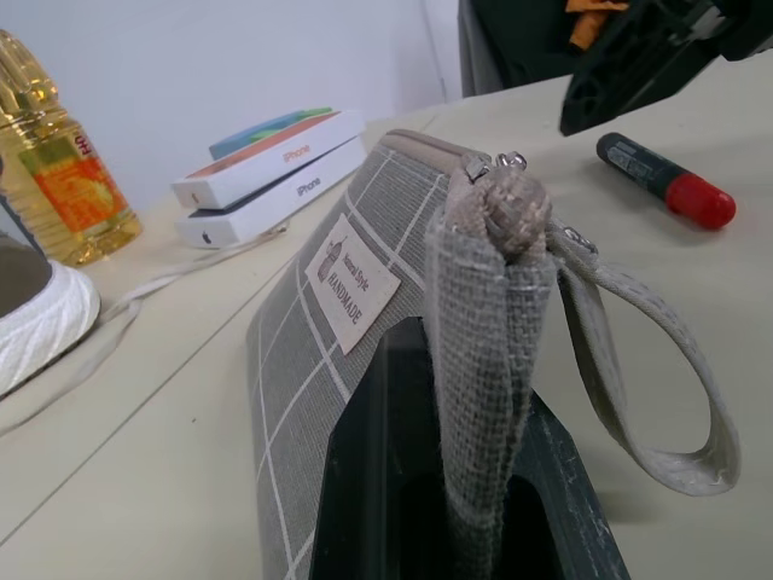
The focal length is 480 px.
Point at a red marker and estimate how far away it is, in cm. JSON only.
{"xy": [689, 193], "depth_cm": 21.8}
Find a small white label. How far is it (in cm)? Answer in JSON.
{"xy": [353, 286], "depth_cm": 14.2}
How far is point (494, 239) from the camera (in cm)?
6.0
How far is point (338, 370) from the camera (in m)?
0.129
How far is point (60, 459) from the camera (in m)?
0.216
